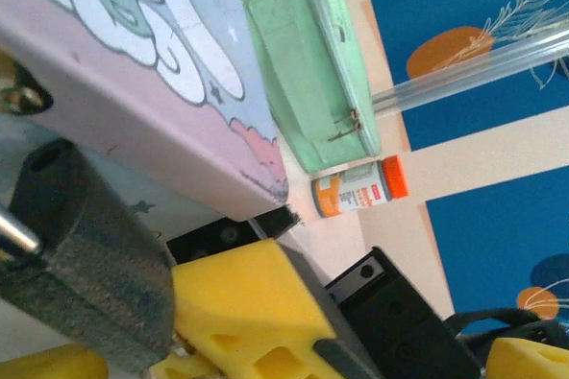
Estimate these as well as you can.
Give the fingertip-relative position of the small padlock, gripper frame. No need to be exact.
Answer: Left 0.03 meters, up 0.04 meters and back 0.03 meters.
